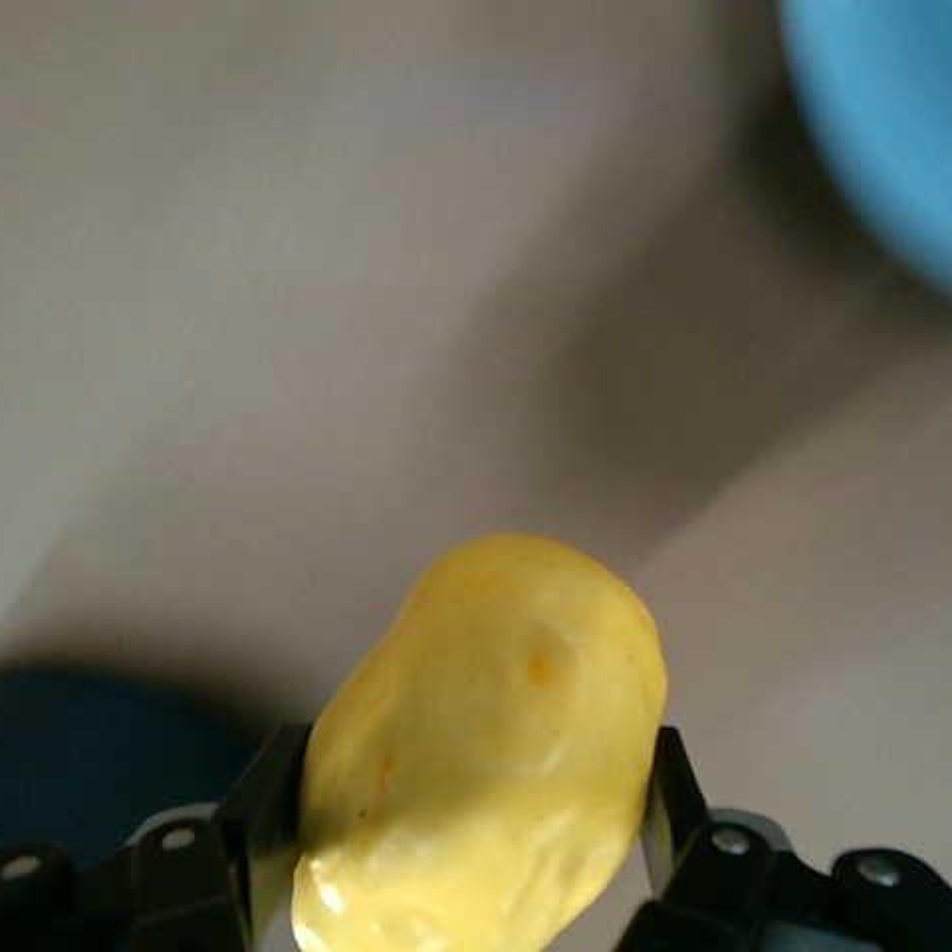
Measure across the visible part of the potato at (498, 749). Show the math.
Real span ≈ 6.1 cm
Edge pixels: (312, 734), (648, 762)
Span in pixels = √((648 - 312)² + (762 - 734)²) = 337 px
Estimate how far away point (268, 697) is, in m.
0.297
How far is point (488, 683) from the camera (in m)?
0.122
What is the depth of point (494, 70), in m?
0.196
